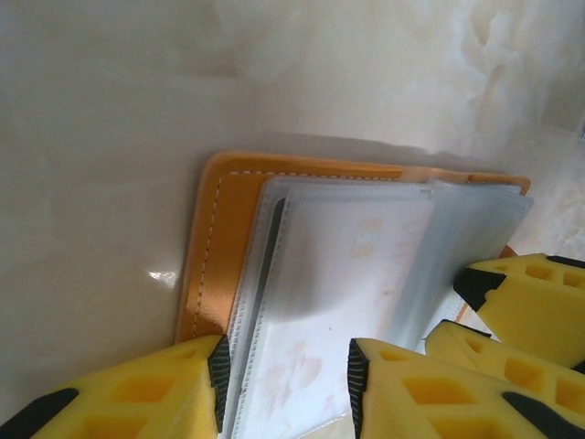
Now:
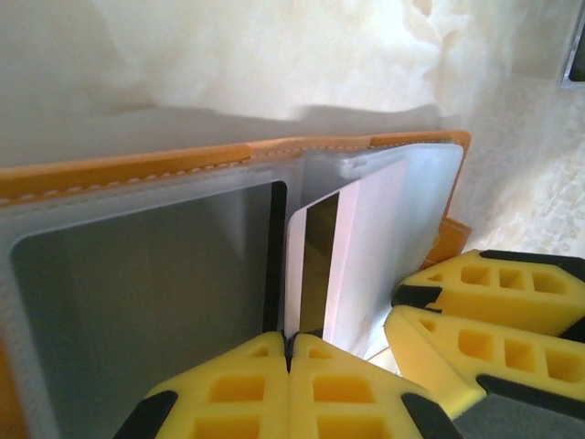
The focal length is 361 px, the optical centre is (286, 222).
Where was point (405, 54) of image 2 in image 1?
[458, 77]
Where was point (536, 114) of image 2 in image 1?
[556, 163]
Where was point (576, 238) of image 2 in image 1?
hidden
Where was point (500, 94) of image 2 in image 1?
[530, 136]
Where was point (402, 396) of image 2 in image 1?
on the gripper
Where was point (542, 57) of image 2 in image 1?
[570, 108]
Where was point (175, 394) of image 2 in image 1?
on the gripper
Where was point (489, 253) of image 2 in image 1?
moved
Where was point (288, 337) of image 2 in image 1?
on the gripper
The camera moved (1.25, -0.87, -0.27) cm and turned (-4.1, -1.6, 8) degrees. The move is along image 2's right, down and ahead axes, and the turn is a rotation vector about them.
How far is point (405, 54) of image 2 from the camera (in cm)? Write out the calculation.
Match in image 1: (458, 77)
Lens distortion: small
With the camera's turn undone = (458, 77) rotated by (4.1, 1.6, -8) degrees = (452, 19)
Disparity in x = 452 - 405 = 47 px
Pixels from centre = 452 - 286 = 166 px
Depth = (focal length × move right - pixels from centre × move ahead) / disparity = (361 × 1.25 - 166 × (-0.27)) / 47 = (451.25 - (-44.82)) / 47 = 496.07 / 47 = 10.6 cm
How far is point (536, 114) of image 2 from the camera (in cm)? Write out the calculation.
Match in image 1: (556, 163)
Lens distortion: small
With the camera's turn undone = (556, 163) rotated by (4.1, 1.6, -8) degrees = (564, 95)
Disparity in x = 564 - 536 = 28 px
Pixels from centre = 564 - 286 = 278 px
Depth = (focal length × move right - pixels from centre × move ahead) / disparity = (361 × 1.25 - 278 × (-0.27)) / 28 = (451.25 - (-75.06)) / 28 = 526.31 / 28 = 18.8 cm
